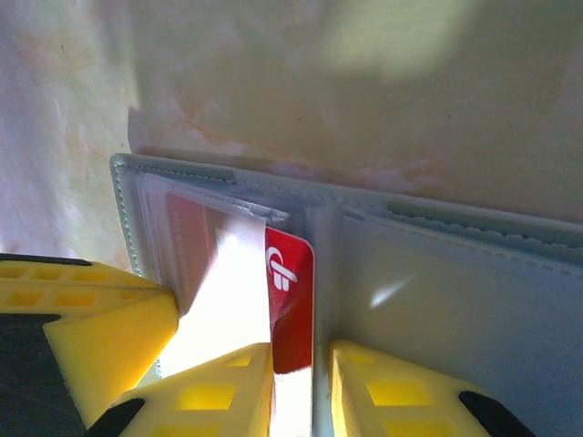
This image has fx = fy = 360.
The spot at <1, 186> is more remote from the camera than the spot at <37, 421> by 0.151 metres.
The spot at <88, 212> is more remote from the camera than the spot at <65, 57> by 0.033 metres.
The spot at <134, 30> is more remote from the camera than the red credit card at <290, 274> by 0.021 metres.
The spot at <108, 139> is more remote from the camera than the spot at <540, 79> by 0.080 metres.
